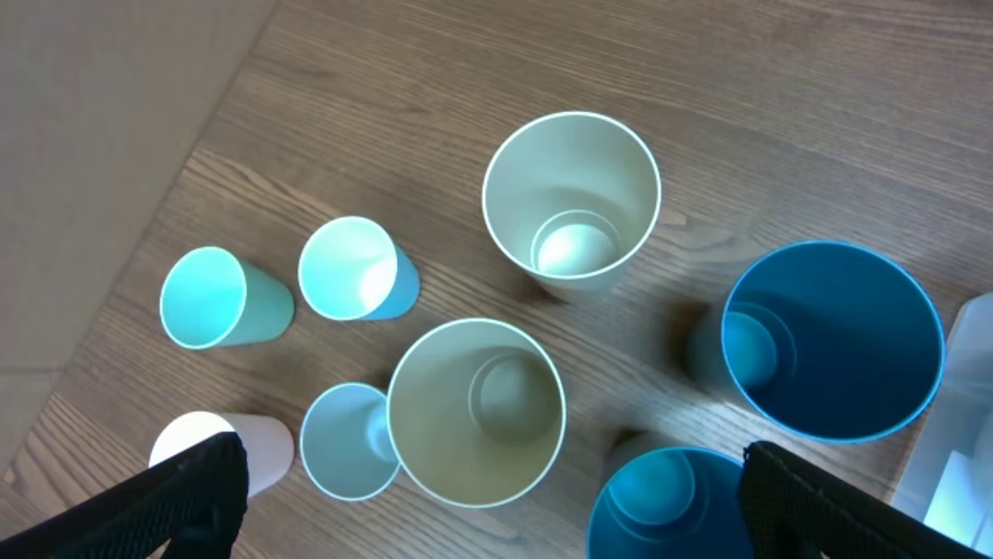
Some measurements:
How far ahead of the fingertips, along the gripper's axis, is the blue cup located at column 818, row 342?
about 18.7 cm
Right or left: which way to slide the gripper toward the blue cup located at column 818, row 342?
right
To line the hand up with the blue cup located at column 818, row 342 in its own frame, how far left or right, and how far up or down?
19.5 cm to the right / 9.5 cm down
